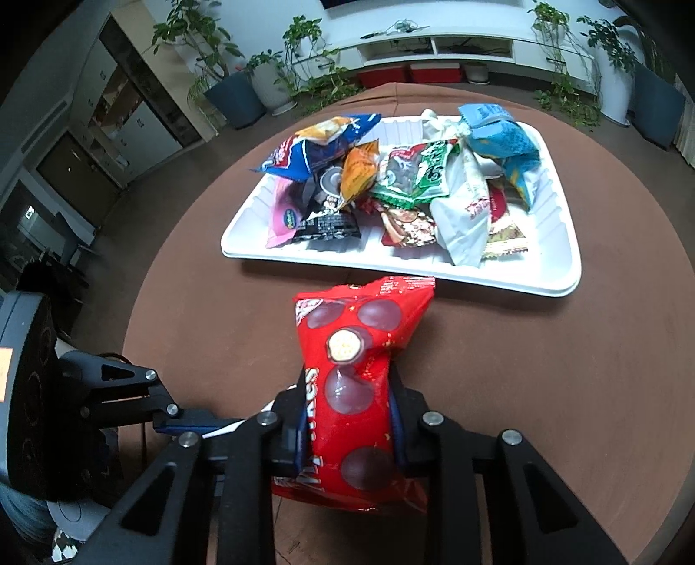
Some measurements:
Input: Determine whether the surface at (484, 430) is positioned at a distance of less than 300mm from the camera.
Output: Yes
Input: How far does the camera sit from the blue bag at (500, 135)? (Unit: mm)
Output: 141mm
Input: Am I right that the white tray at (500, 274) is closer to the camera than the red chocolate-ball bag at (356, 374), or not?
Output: No
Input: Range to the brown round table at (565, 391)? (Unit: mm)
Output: 117mm
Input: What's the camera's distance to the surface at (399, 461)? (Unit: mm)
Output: 66mm
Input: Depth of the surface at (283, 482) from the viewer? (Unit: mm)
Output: 78mm
